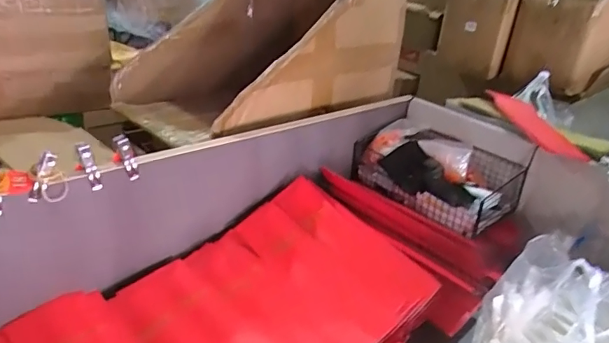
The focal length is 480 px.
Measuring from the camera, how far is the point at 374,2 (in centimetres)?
89.6

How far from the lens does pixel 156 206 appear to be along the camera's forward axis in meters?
0.661

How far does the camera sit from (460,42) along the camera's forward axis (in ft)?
6.283

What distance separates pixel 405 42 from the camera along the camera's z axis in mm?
2223

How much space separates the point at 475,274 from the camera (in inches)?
28.52

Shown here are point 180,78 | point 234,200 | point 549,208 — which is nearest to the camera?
point 234,200

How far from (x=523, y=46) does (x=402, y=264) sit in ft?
4.775

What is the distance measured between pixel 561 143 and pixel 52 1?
1.117 meters

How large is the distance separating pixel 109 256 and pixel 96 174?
0.124m

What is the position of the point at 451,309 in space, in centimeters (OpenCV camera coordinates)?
(19.8, 18.5, 64.6)

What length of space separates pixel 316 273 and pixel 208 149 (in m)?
0.230

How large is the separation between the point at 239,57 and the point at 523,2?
115.0 centimetres

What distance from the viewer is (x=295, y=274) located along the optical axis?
2.153ft

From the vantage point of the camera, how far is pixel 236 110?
2.485ft

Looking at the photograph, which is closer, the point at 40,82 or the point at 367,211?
the point at 367,211

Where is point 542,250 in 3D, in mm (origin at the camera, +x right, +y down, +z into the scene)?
(282, 94, 567)

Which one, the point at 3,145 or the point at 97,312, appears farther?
the point at 3,145

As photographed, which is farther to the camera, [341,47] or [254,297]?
[341,47]

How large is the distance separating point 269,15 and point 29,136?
574 millimetres

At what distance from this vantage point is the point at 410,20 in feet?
7.077

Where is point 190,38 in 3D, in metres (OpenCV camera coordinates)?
(-0.247, -0.290, 1.040)

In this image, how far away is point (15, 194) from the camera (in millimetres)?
528

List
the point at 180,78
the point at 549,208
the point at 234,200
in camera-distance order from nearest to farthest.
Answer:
the point at 234,200 < the point at 549,208 < the point at 180,78
